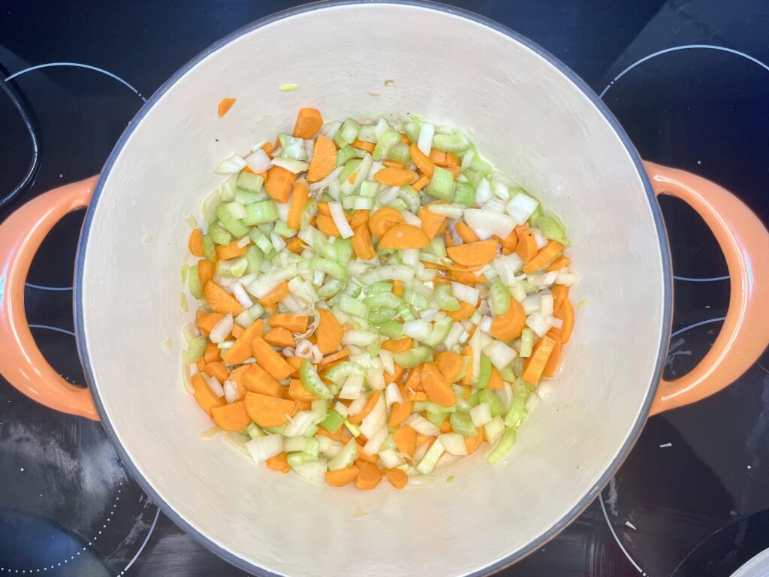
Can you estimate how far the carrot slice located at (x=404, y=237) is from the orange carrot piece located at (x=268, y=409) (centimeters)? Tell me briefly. Just about 11.2 cm.
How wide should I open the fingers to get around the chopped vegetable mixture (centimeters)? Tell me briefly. Around 20.6 cm, I'd say.
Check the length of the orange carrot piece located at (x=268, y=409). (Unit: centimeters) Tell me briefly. It comes to about 2.7 cm.
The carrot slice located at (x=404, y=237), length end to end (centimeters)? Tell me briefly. Somewhere around 2.5 cm.
